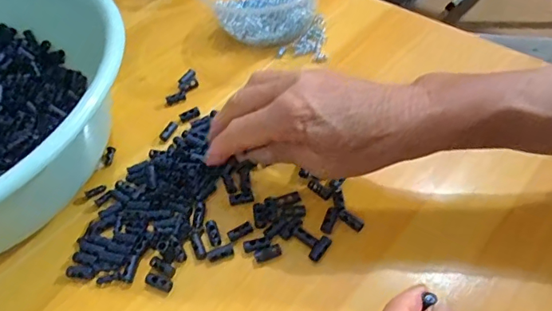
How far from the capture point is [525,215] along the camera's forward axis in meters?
0.316

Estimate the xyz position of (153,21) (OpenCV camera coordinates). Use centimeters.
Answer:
(-13.5, -14.7, 51.1)

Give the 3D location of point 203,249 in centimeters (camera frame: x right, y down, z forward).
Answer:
(-5.1, 6.6, 32.6)

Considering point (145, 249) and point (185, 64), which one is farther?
point (185, 64)

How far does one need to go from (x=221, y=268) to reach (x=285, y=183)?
0.079 metres

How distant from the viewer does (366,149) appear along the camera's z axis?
27.8 centimetres

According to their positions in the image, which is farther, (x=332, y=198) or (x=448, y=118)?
(x=332, y=198)

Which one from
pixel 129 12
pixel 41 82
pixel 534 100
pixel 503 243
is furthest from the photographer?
pixel 129 12

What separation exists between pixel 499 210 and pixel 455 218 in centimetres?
3.0

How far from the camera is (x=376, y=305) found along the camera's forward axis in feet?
0.949

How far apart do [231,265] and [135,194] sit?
9.7 cm

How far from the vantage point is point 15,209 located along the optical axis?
1.138 feet

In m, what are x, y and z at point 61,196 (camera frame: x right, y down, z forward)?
(-0.168, 0.032, 0.366)

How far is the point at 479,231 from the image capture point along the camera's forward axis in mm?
318

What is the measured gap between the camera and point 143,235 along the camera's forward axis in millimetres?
334

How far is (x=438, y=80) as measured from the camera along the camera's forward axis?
284 millimetres

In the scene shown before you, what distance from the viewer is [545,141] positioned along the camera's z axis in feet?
0.878

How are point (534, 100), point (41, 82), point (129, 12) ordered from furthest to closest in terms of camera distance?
point (129, 12)
point (41, 82)
point (534, 100)

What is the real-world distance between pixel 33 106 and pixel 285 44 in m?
0.238

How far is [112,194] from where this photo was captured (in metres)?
0.363

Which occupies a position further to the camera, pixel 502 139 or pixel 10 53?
pixel 10 53

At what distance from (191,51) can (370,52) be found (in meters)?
0.180

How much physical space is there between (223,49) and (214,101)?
0.076 meters
